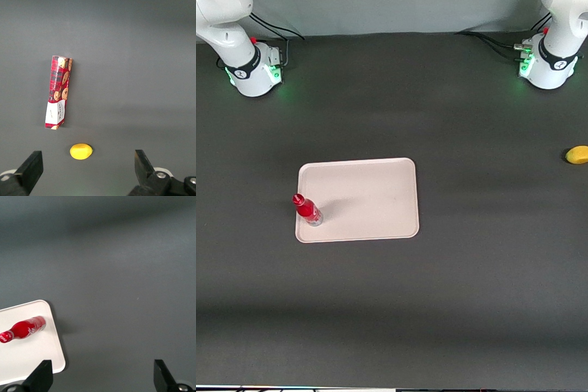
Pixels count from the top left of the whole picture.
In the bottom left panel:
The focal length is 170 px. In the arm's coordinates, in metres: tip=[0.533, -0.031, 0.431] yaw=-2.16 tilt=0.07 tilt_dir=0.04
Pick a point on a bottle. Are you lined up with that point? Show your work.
Bottle: pixel (23, 329)
Spot straight below the gripper: (115, 310)
Offset right in the image ~ -0.253 m
Offset up in the image ~ -0.037 m
Image right, in the arm's axes = (cos(yaw), sin(yaw)) = (cos(-2.16), sin(-2.16)) = (-0.556, -0.831)
Image up, in the arm's axes = (-sin(yaw), cos(yaw)) = (0.831, -0.556)
Move = offset right * image right + offset up * image up = -0.253 * (-0.556, -0.831) + (-0.037) * (0.831, -0.556) = (0.110, 0.231) m
Target = tip + move = (0.533, -0.031) + (0.110, 0.231) = (0.643, 0.200) m
Distance to move = sqrt(0.110**2 + 0.231**2) = 0.256 m
Lined up (within 0.02 m)? 0.256 >= 0.02, so no
